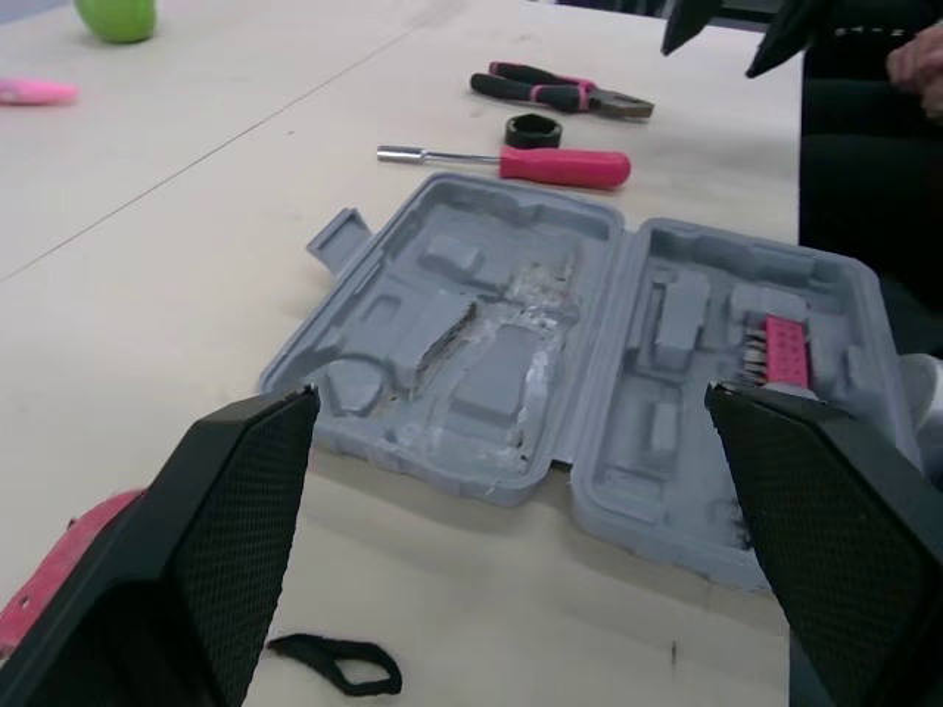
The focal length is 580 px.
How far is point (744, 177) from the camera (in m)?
0.405
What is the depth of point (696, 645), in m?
0.177
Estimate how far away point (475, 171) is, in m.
0.397
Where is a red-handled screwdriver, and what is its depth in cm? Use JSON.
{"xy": [548, 165], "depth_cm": 38.1}
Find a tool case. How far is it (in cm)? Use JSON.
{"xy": [498, 338], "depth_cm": 26.7}
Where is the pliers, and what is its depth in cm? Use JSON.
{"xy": [509, 81], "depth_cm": 48.6}
